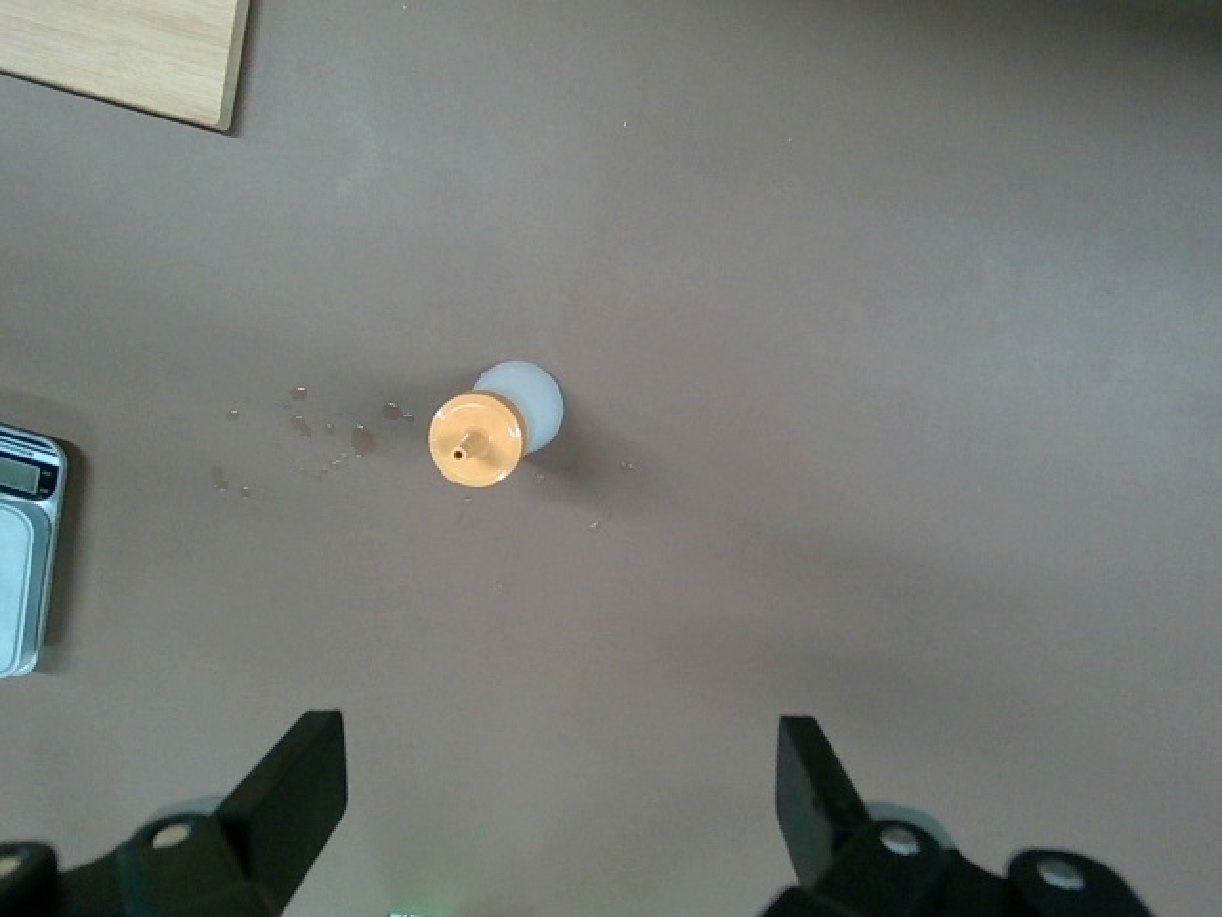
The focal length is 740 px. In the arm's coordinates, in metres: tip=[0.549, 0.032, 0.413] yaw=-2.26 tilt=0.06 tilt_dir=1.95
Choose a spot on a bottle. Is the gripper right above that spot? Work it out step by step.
Bottle: pixel (489, 432)
Where the gripper would land: (611, 449)
Offset right in the image ≈ -0.063 m
Offset up in the image ≈ 0.035 m
Image right, in the arm's axes = (cos(yaw), sin(yaw)) = (cos(-2.26), sin(-2.26)) = (-0.636, -0.772)
Image up, in the arm's axes = (-sin(yaw), cos(yaw)) = (0.772, -0.636)
Move = offset right * image right + offset up * image up = -0.063 * (-0.636, -0.772) + 0.035 * (0.772, -0.636) = (0.067, 0.026) m
Target = tip + move = (0.549, 0.032) + (0.067, 0.026) = (0.616, 0.058) m
Distance to move = sqrt(0.067^2 + 0.026^2) = 0.072 m
Lined up (within 0.02 m)? 0.072 >= 0.02, so no
